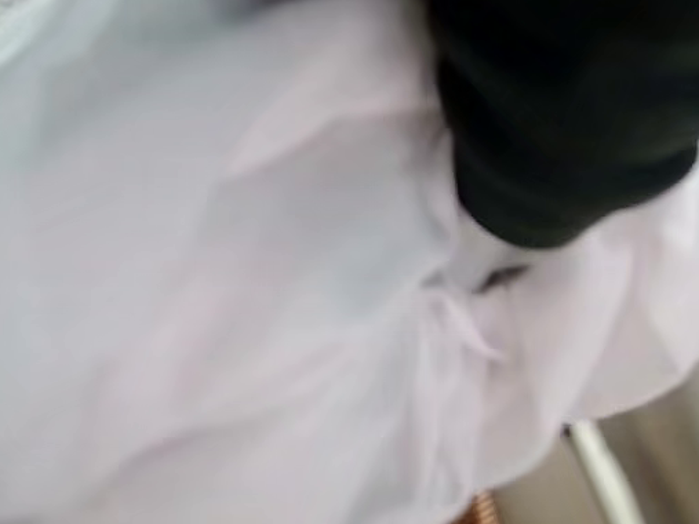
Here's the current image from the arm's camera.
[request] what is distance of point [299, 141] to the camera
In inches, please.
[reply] 3.2 in.
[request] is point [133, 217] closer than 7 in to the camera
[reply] Yes.
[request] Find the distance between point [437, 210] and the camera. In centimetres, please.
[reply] 8.6 cm.
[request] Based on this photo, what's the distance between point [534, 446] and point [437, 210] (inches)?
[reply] 2.7 in.
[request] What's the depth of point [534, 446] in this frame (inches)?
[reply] 4.2 in.
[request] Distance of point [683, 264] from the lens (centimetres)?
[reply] 10.6 cm.
